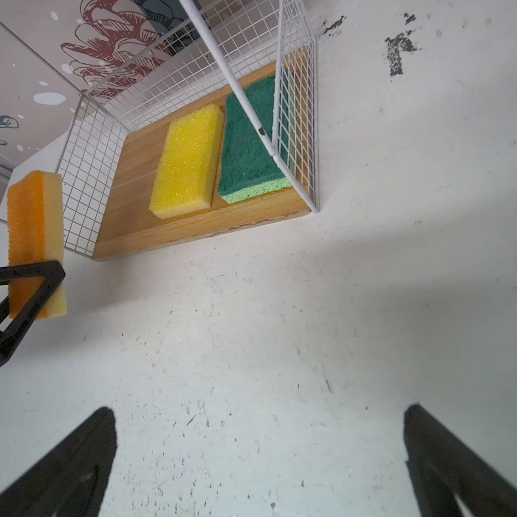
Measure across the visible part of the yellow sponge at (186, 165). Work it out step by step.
True span ≈ 12.0 cm
Opposite edges: (178, 215), (196, 109)
Apparent span = √((196 - 178)² + (215 - 109)²) = 108 px
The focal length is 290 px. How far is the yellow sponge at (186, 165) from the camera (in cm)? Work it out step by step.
Depth = focal length · true span / apparent span = 290 · 12.0 / 108 = 32.2 cm
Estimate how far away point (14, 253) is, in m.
0.26
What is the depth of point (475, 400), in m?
0.16
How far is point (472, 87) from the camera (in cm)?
21.7
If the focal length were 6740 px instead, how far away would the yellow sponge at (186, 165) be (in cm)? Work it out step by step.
Depth = focal length · true span / apparent span = 6740 · 12.0 / 108 = 748.9 cm
